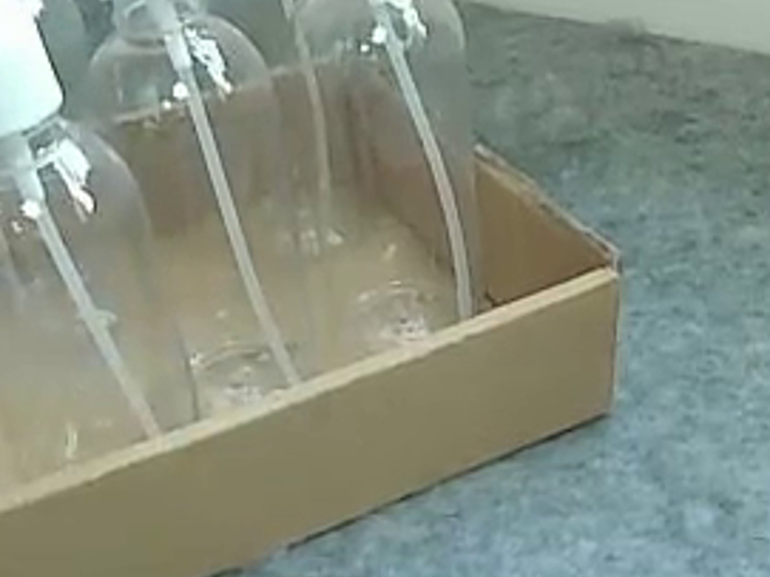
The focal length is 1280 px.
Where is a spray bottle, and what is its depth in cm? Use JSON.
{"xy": [379, 29], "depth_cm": 27.9}
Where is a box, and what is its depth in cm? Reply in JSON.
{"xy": [95, 541], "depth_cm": 25.8}
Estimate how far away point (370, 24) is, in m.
0.278
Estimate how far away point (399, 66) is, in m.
0.284
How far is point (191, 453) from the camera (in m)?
0.255
